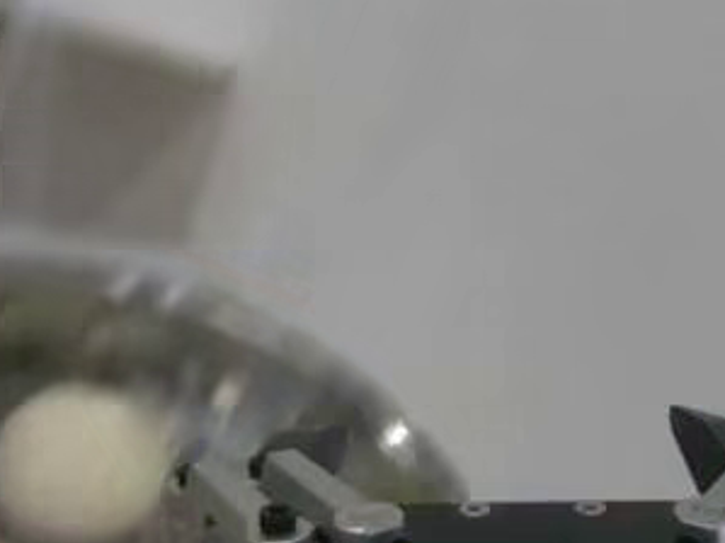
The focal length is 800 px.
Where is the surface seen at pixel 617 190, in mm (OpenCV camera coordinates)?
(173, -55, 523)

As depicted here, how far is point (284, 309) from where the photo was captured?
0.809 metres

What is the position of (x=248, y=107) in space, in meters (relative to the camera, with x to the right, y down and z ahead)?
(-0.119, -0.176, 0.878)

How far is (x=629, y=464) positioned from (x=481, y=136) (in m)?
0.268

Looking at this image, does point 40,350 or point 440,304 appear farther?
point 440,304

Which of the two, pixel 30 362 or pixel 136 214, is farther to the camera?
pixel 136 214

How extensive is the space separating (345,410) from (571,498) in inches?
8.15

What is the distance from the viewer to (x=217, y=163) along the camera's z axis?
928 millimetres

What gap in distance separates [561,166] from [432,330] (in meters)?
0.175

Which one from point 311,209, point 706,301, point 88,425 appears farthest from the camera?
point 311,209

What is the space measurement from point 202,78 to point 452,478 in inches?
26.09

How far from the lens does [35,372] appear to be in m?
0.435

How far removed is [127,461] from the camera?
36.9 cm

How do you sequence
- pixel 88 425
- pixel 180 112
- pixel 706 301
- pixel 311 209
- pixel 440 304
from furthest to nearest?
pixel 180 112
pixel 311 209
pixel 440 304
pixel 706 301
pixel 88 425

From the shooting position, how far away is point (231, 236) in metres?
0.893

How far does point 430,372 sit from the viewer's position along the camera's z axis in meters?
0.649

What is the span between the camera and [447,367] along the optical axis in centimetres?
63.4

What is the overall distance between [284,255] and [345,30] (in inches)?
8.92

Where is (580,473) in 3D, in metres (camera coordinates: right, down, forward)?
(0.150, 0.139, 0.538)

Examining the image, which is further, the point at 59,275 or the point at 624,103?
the point at 624,103

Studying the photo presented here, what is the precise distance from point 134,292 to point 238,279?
447mm

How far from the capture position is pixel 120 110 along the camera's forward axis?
1027 mm

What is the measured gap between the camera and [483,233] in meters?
0.610
